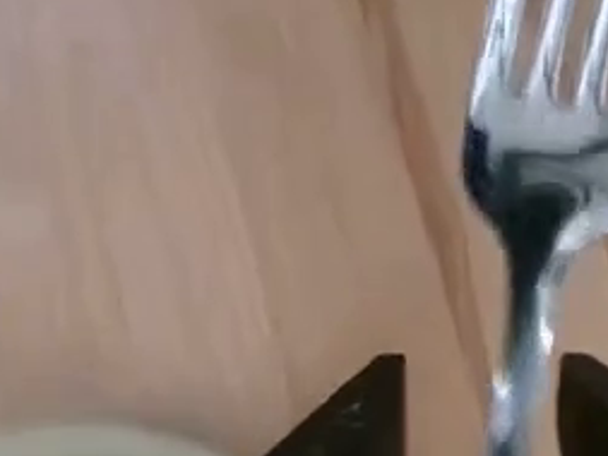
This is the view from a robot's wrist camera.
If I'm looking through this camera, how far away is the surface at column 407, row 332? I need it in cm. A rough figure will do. 20 centimetres.
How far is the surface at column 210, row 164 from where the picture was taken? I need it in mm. 212 millimetres.
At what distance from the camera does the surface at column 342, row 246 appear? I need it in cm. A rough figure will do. 21 centimetres.
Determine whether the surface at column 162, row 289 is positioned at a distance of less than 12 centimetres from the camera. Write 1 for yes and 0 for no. 0
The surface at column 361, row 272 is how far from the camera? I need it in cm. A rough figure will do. 21 centimetres.
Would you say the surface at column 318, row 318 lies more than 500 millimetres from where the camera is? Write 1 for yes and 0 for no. 0
